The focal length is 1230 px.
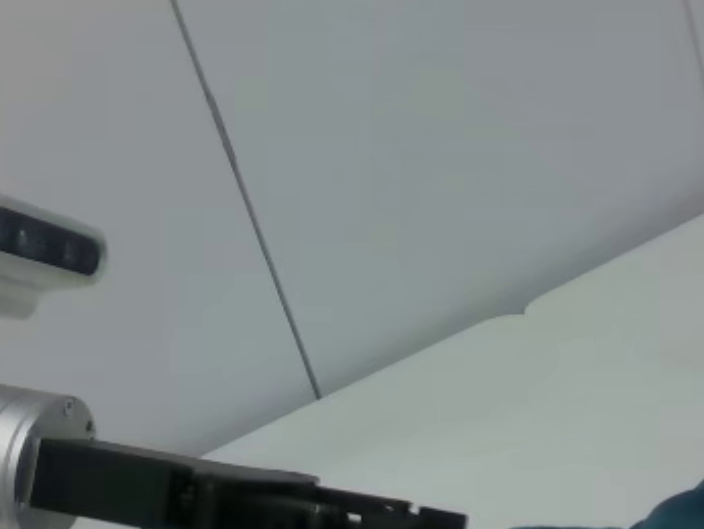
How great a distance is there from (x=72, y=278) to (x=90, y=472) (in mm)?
88

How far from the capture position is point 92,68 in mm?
819

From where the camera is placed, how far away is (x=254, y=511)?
43.5 cm

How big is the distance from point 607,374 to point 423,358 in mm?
173

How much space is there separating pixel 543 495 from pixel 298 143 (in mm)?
345

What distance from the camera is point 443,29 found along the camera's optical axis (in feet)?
2.961

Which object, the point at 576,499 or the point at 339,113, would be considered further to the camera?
the point at 339,113

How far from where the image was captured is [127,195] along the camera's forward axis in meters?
0.841

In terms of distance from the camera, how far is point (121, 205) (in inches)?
33.09

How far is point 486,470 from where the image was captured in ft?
2.248

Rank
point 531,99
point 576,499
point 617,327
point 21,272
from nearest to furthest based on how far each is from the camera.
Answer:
point 21,272 < point 576,499 < point 617,327 < point 531,99

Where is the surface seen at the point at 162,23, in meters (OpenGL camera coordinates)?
(-0.126, 0.160, -0.830)

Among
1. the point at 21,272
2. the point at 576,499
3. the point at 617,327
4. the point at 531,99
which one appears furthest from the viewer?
the point at 531,99

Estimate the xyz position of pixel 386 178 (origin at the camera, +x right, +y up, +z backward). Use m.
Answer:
(0.025, 0.063, -0.907)

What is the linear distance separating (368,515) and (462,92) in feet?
1.748

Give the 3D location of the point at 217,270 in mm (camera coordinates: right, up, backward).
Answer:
(-95, -4, -873)

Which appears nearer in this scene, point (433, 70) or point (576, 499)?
point (576, 499)

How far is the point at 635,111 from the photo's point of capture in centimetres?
97.3

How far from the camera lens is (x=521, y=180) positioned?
94.7 centimetres

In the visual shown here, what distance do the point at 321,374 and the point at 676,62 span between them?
370 millimetres

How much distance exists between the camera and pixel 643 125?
3.209 feet

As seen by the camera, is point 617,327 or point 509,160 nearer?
point 617,327

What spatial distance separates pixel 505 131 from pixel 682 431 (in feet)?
1.137
